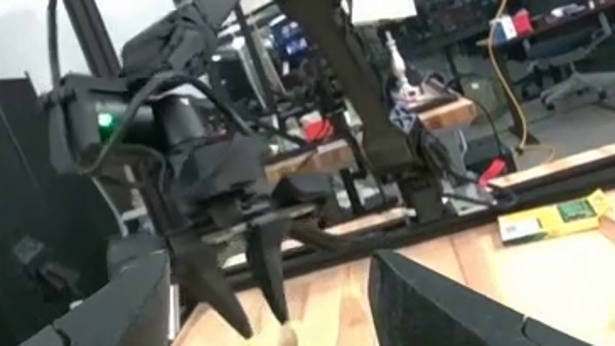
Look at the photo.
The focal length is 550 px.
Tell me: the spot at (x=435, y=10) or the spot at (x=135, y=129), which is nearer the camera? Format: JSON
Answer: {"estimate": "spot at (x=135, y=129)"}
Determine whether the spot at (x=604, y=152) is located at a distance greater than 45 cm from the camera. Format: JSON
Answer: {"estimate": true}
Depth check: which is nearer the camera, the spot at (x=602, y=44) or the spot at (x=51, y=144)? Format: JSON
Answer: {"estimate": "spot at (x=51, y=144)"}
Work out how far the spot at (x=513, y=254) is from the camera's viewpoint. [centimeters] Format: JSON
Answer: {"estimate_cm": 63.2}
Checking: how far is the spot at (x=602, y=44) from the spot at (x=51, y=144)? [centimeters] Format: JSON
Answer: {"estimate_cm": 433.6}
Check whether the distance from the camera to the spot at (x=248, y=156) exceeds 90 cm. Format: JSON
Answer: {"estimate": false}
